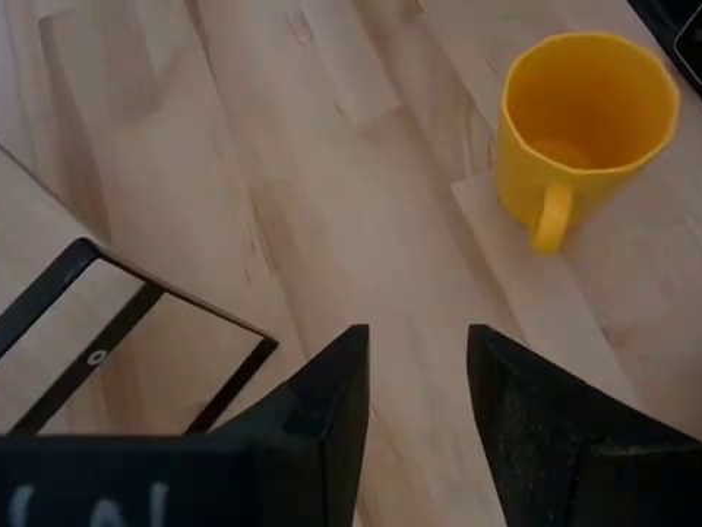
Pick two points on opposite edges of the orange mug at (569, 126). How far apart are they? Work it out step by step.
Real size ≈ 8.6 cm
Edges: (512, 66), (624, 183)
Size in pixels = √((624 − 512)² + (183 − 66)²) = 162 px
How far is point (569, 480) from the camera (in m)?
0.063
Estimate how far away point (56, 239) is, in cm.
18.6
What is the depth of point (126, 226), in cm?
35.5
